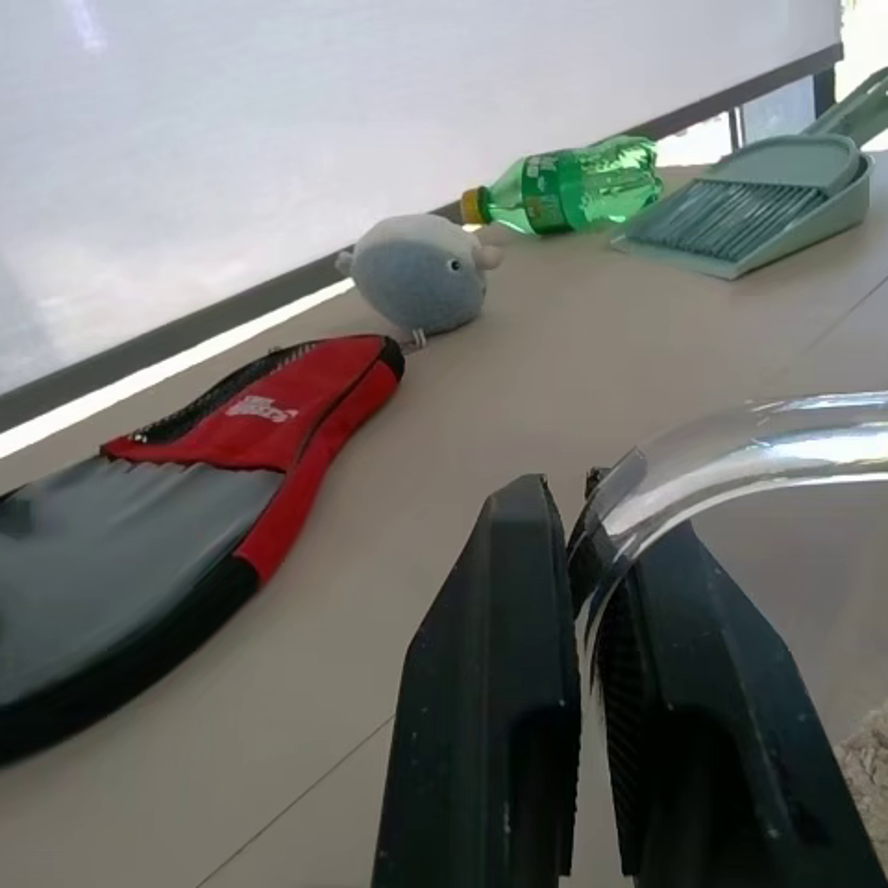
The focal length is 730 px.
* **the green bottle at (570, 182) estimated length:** 142mm
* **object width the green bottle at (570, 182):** 60mm
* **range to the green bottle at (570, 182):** 548mm
